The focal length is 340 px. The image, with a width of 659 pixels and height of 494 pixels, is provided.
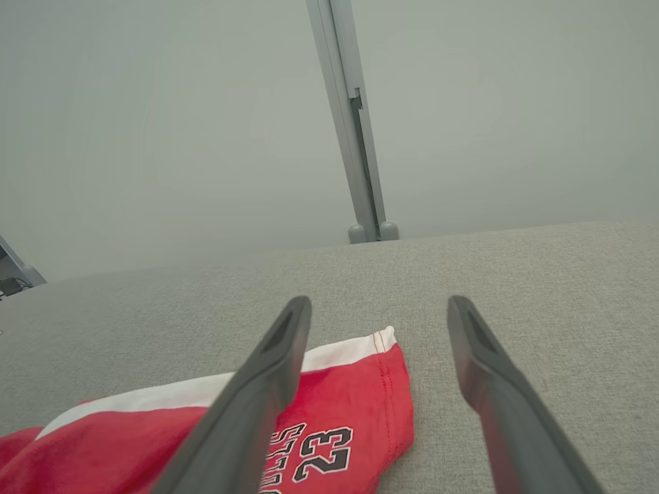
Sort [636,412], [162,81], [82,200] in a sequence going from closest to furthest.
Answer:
[636,412], [162,81], [82,200]

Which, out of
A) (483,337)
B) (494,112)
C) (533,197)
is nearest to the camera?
(483,337)

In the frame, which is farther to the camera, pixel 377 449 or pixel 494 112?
pixel 494 112

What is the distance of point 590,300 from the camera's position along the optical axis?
24.1 centimetres

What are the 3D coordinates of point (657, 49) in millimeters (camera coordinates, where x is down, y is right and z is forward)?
(-311, 506, 470)

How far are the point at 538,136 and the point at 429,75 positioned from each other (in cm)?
22.3

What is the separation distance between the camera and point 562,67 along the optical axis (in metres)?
0.519

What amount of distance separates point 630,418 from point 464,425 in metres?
0.092

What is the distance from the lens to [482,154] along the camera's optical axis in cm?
62.0

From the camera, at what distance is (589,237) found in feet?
1.073

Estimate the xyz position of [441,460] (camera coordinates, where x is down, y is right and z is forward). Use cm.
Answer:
(11.7, 6.1, 17.0)

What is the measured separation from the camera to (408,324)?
265 mm

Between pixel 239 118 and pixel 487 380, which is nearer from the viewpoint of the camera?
pixel 487 380

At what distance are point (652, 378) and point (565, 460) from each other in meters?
0.200

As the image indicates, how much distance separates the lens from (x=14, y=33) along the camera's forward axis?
2.310 ft

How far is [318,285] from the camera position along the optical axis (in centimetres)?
35.3

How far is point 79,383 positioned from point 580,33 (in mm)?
772

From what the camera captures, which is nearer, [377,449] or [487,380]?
[487,380]

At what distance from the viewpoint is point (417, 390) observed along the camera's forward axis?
0.211 meters

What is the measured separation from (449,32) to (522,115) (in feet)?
0.604

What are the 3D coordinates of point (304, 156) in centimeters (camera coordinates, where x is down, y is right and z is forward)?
(-17.9, -4.8, 71.0)

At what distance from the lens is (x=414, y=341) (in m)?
0.249

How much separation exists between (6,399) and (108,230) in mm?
682
